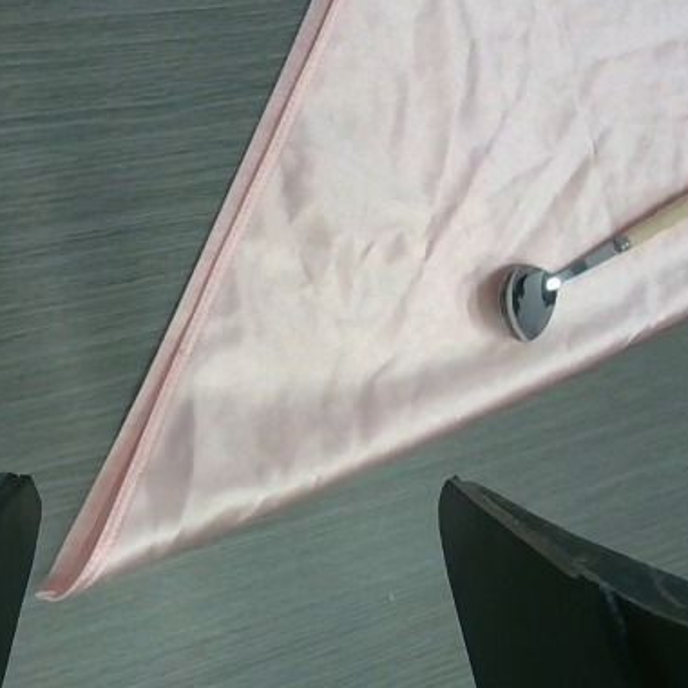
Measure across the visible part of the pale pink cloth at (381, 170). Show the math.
Real span ~ 21.2 cm
Edges: (310, 13), (490, 410)
Apparent span = sqrt((490 - 310)**2 + (410 - 13)**2) = 436 px
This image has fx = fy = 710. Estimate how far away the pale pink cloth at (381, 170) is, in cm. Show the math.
Depth = focal length * real span / apparent span = 710 * 21.2 / 436 = 34.5 cm
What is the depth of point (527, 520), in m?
0.11
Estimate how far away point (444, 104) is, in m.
0.35
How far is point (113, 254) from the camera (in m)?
0.31
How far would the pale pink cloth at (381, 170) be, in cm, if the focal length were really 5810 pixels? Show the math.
Depth = focal length * real span / apparent span = 5810 * 21.2 / 436 = 282.5 cm
